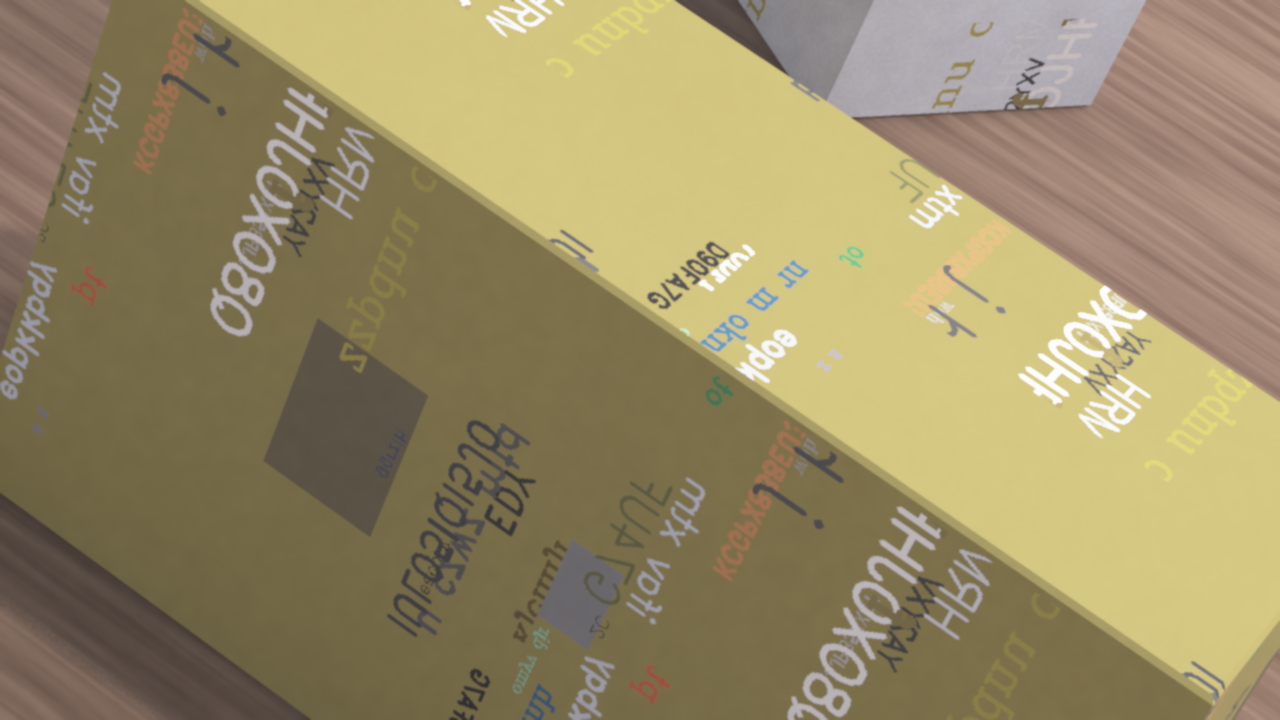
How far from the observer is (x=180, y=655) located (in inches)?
23.44

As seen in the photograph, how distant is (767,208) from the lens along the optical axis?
0.551 metres

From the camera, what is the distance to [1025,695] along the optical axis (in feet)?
1.709

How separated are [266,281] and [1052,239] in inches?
9.22

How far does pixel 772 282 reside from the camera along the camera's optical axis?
1.767 feet

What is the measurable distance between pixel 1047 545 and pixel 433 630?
102 mm

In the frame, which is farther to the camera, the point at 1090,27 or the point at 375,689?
the point at 1090,27

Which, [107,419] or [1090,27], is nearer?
[107,419]

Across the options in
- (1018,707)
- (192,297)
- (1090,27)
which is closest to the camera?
(1018,707)

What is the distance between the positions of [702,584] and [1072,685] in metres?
0.056

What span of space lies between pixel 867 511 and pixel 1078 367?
45 millimetres

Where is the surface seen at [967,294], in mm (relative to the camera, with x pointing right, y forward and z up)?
(46, 551, 9)

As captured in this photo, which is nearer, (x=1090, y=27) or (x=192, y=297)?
(x=192, y=297)

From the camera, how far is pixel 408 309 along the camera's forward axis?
1.793ft

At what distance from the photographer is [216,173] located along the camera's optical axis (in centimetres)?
55.4

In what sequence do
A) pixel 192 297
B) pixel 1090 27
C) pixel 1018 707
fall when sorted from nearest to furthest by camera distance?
pixel 1018 707, pixel 192 297, pixel 1090 27

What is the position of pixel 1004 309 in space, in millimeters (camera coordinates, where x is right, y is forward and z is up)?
(51, 552, 7)

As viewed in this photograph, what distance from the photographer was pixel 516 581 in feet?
1.834

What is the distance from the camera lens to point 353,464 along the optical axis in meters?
0.565

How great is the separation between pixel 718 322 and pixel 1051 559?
0.181 feet

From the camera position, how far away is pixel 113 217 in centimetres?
56.8

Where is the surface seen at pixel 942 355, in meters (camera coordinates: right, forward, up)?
(0.042, 0.539, 0.001)

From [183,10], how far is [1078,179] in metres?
0.271
